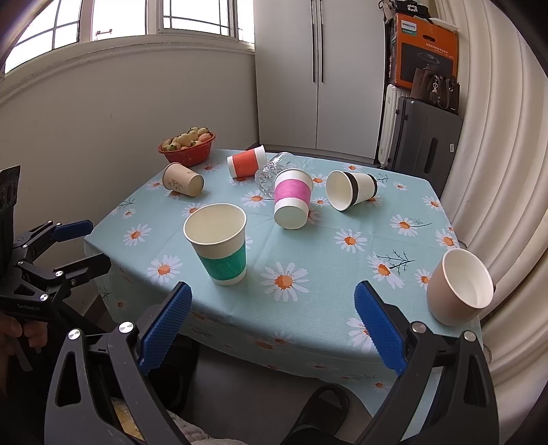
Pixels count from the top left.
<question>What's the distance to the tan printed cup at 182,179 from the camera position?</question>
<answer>42.5 centimetres</answer>
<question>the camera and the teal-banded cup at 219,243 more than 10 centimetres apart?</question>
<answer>yes</answer>
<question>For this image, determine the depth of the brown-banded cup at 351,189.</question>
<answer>34.8 centimetres</answer>
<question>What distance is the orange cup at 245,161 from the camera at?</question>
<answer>47.2 centimetres</answer>
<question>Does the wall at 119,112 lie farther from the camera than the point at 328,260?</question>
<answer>yes</answer>
